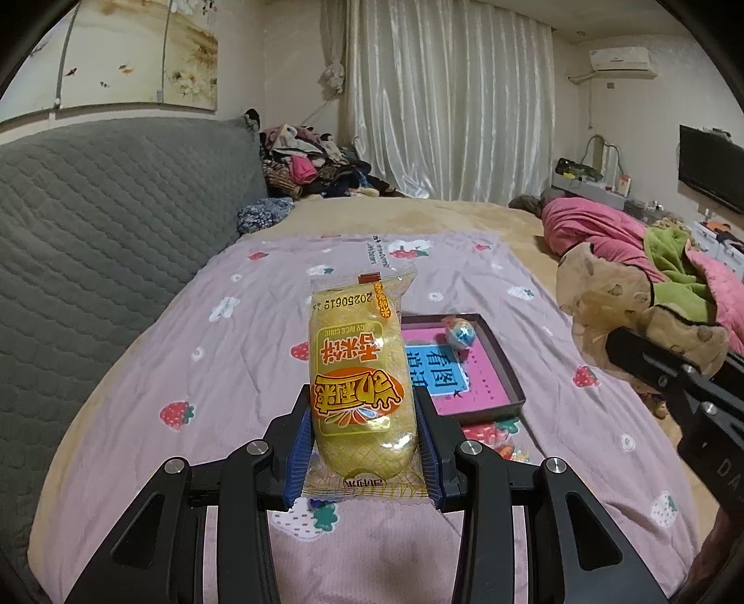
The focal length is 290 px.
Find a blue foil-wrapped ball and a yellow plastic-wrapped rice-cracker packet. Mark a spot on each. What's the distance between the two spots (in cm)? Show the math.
Blue foil-wrapped ball: pixel (461, 332), depth ≈ 47.6 cm
Yellow plastic-wrapped rice-cracker packet: pixel (362, 411), depth ≈ 9.7 cm
Gap in the image plane ≈ 16.2 cm
Depth gap = 47.6 - 9.7 = 37.9 cm
Straight-line distance = sqrt(gap in the image plane^2 + depth gap^2) = sqrt(16.2^2 + 37.9^2) = 41.2 cm
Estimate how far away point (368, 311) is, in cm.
11.6
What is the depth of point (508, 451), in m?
0.282
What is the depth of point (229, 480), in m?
0.061
